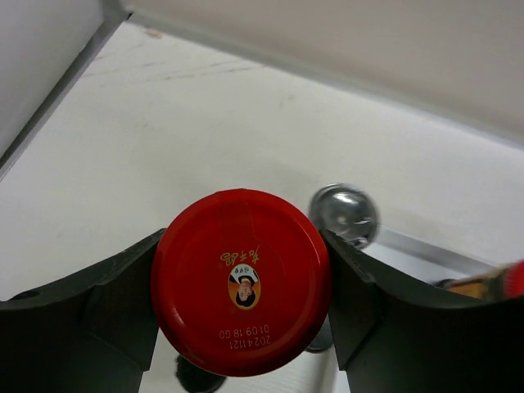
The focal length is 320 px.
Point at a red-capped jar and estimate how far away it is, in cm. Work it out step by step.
Position in the image: (241, 274)
Opposite edges: (241, 189), (241, 376)
Apparent size = 376 − 189 = 187 px
True size ≈ 6.1 cm
Depth = focal length × true size ÷ apparent size = 320 × 6.1 ÷ 187 = 10.4 cm
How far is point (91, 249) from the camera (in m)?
0.369
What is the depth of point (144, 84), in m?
0.469
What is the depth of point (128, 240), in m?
0.378
